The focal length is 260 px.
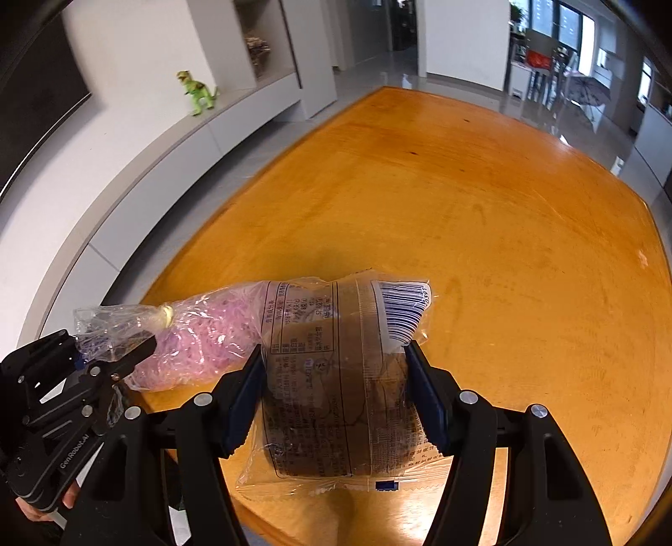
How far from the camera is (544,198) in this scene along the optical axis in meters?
0.242

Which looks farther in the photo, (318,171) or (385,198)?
(318,171)

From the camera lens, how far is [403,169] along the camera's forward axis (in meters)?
0.289

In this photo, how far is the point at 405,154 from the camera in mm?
307

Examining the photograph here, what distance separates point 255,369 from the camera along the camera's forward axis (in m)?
0.088

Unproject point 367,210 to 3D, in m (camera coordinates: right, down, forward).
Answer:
(0.033, -0.075, 0.259)

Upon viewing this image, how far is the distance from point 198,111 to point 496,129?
111.1 centimetres

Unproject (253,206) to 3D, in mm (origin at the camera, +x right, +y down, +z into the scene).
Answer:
(-99, -93, 290)

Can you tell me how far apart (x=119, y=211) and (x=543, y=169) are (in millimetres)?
1090

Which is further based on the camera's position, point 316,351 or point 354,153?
point 354,153

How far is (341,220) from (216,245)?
0.142 m

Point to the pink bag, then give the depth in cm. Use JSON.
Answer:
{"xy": [210, 336], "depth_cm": 12.4}

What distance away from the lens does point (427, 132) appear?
33.7 centimetres

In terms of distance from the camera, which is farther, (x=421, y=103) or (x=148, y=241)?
(x=148, y=241)

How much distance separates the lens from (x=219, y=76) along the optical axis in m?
0.848

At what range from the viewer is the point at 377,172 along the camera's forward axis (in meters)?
0.290

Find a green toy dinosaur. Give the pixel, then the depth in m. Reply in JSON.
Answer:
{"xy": [195, 97], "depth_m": 0.756}

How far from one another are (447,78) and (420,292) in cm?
265.6

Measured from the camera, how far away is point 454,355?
174 mm
